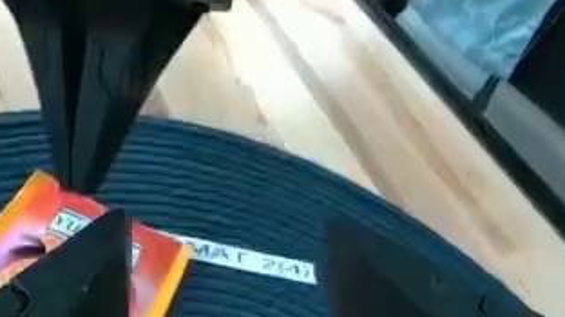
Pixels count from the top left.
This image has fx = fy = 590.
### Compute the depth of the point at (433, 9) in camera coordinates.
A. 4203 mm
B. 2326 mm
B

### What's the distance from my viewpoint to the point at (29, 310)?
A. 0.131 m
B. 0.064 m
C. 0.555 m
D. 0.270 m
B

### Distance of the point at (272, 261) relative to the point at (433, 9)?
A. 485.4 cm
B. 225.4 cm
B

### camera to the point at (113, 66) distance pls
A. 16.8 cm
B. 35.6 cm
A

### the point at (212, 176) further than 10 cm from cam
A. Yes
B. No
A

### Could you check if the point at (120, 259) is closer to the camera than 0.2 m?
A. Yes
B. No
A

